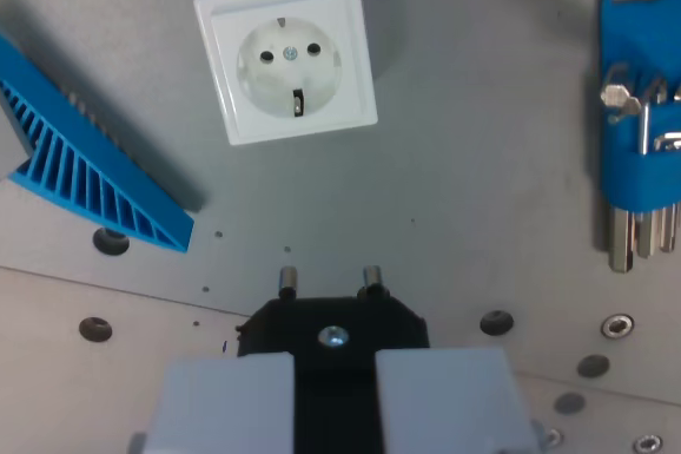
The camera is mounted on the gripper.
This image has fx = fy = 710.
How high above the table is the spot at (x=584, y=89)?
approx. 0.0 cm

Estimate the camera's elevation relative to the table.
approx. 29.9 cm

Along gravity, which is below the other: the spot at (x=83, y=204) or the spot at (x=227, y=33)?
the spot at (x=83, y=204)

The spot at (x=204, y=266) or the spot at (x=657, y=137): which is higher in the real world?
the spot at (x=657, y=137)

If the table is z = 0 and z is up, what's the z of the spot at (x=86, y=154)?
approx. 3.1 cm

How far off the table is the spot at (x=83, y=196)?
approx. 2.7 cm

